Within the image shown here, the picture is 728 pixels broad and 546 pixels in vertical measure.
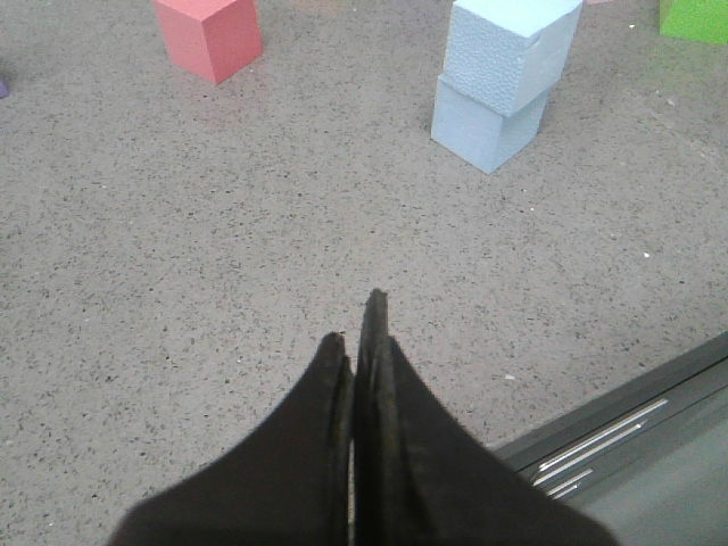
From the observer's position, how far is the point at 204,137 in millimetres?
454

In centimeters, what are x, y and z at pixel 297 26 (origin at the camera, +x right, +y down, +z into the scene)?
(-6.7, -21.8, 55.4)

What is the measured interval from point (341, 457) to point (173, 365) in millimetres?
268

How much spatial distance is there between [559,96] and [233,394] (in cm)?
36.4

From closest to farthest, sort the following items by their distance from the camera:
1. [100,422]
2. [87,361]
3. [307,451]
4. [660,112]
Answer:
[307,451]
[100,422]
[87,361]
[660,112]

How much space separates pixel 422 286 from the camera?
36.5 cm

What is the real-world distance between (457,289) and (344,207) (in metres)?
0.104

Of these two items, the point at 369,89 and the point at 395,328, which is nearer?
the point at 395,328

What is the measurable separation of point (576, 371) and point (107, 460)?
26.4cm

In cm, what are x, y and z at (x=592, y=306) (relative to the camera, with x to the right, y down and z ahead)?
(14.4, 3.7, 35.5)

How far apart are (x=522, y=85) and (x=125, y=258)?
287mm

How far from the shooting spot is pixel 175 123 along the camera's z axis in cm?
46.4

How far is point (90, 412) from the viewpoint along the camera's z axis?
31.3 cm

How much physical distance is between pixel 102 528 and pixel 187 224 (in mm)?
196

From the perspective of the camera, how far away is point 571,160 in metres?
0.435

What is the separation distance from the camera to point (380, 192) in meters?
0.415

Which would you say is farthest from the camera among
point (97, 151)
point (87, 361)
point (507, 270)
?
point (97, 151)

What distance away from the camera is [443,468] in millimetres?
70

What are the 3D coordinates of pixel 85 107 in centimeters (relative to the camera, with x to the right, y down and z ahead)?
(-23.6, -11.9, 47.6)

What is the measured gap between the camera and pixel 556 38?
357 mm

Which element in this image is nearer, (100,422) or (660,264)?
(100,422)

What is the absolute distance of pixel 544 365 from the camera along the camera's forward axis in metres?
0.330

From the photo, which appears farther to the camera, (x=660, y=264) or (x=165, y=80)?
(x=165, y=80)
